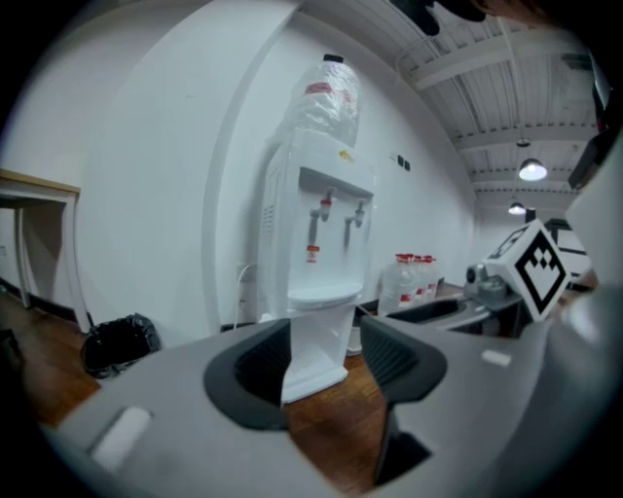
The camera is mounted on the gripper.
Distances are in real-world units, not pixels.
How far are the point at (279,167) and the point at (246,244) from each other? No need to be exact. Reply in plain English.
They're about 44 cm apart.
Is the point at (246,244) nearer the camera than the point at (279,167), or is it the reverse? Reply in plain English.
The closer one is the point at (279,167).
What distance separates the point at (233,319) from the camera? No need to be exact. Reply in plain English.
The point at (233,319) sits about 62 cm away.
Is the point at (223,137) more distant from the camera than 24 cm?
Yes
